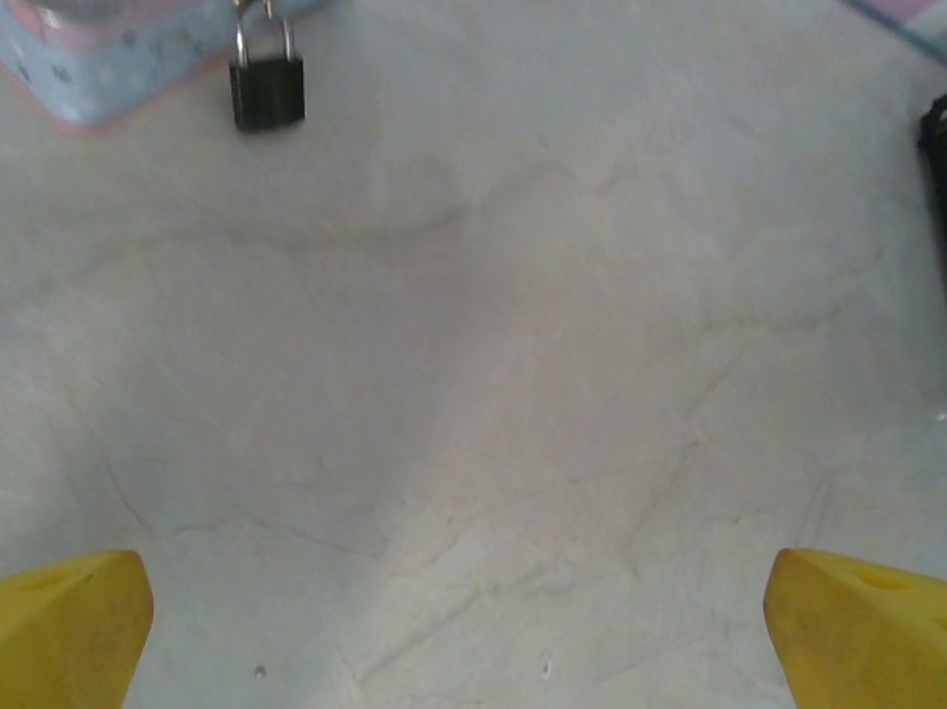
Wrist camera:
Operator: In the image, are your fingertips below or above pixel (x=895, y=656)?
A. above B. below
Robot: A
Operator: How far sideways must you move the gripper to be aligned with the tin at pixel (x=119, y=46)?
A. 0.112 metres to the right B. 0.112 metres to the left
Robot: B
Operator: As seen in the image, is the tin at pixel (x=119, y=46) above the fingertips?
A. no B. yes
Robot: B
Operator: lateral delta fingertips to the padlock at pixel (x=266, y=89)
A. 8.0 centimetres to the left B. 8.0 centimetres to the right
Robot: A
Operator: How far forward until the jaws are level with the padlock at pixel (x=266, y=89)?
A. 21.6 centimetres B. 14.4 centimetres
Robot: A
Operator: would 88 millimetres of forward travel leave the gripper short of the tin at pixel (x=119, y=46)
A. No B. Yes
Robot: B
